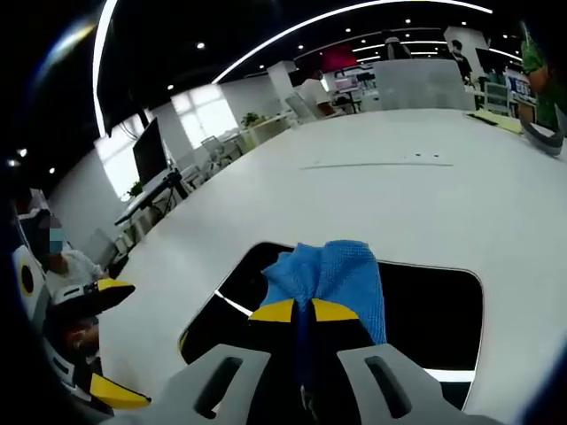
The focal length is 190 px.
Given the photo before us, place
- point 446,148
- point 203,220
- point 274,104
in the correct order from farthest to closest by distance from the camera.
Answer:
point 274,104 → point 203,220 → point 446,148

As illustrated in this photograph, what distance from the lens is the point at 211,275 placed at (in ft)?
0.673

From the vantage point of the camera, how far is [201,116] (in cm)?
387.1

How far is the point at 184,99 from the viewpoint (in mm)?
3445

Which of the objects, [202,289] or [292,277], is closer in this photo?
[292,277]

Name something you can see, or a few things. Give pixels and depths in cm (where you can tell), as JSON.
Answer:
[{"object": "blue cleaning cloth", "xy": [332, 274], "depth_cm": 12.1}, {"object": "white table", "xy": [425, 186], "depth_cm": 19.0}, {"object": "dark rectangular mirror", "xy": [425, 305]}]

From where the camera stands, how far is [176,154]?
3587 mm

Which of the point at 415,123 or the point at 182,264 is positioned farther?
the point at 415,123

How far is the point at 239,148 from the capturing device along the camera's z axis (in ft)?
12.413

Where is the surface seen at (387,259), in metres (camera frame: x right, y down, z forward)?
(0.077, 0.034, 0.140)

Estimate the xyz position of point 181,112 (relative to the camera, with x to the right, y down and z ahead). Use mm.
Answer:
(-2831, -2657, 3463)

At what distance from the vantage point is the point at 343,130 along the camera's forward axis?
1.711 feet

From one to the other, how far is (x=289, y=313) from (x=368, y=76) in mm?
5044

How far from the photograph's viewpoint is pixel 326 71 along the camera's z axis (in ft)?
6.769

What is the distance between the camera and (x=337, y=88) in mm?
2175

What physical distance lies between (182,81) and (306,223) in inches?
204.12

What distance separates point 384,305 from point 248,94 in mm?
6162

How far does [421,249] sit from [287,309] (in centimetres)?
12.1
